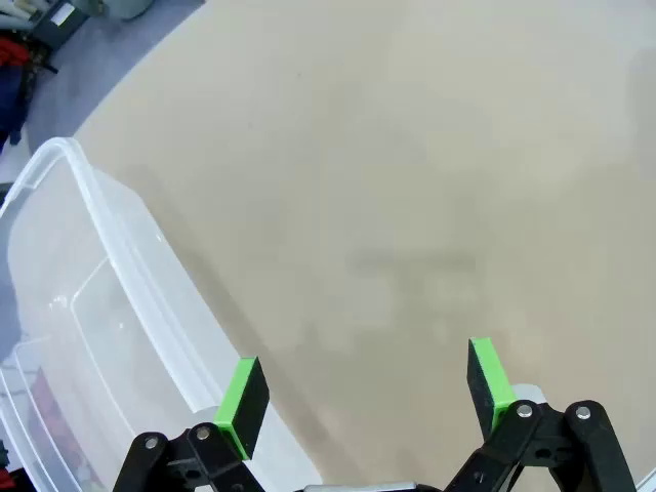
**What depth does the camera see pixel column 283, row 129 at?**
around 27.7 centimetres

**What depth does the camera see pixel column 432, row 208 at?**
around 24.6 centimetres

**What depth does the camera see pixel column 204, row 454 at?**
around 8.3 centimetres

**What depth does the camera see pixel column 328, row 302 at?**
around 25.5 centimetres

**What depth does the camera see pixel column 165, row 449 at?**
around 8.5 centimetres

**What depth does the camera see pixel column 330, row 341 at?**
around 25.1 centimetres

